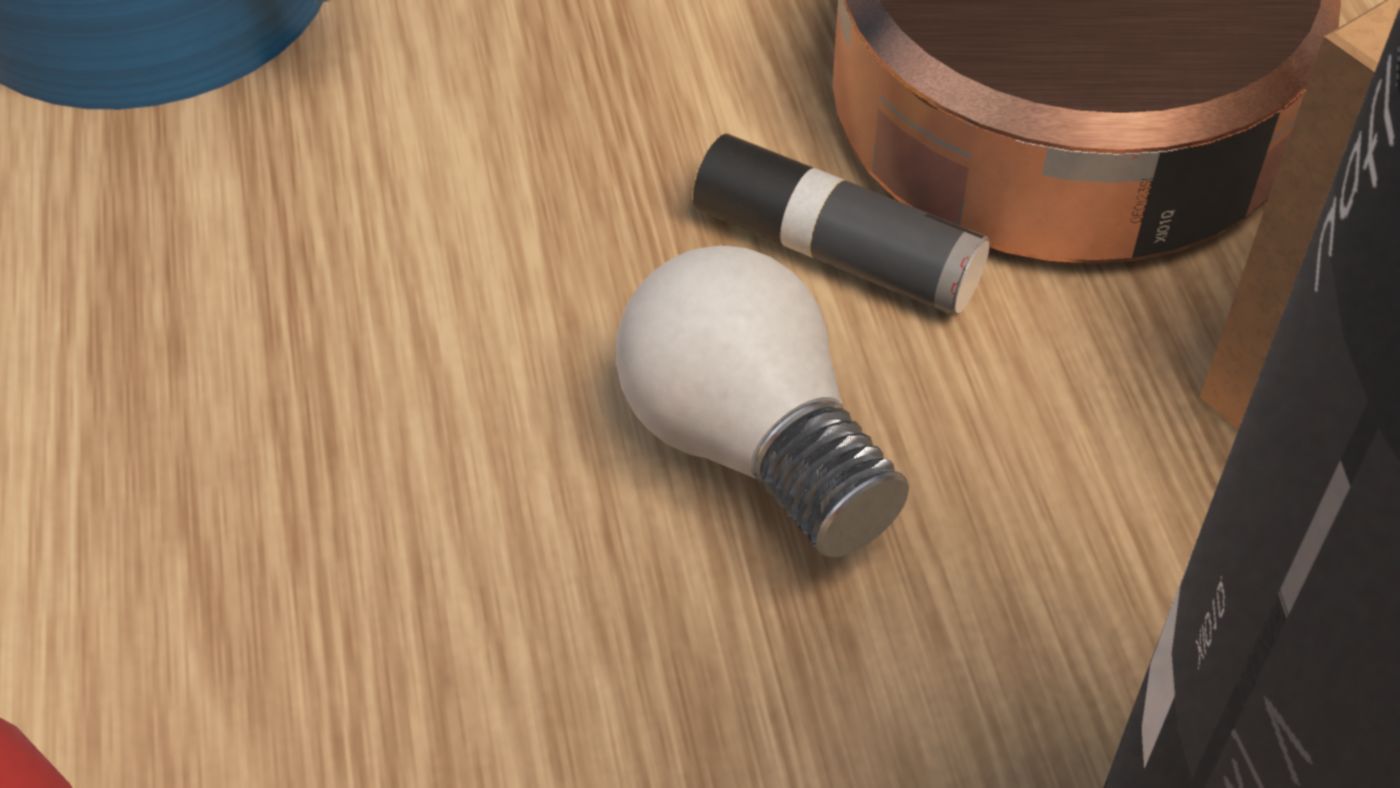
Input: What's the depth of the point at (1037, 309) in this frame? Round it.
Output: 31 cm
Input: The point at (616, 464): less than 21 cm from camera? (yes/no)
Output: No
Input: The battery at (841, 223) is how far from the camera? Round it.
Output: 30 cm
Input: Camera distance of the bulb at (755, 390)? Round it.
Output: 26 cm
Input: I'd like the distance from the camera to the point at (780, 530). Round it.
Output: 28 cm
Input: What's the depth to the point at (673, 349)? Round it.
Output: 27 cm
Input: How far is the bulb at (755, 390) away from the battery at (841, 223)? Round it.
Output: 5 cm
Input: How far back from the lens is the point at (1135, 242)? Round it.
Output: 30 cm
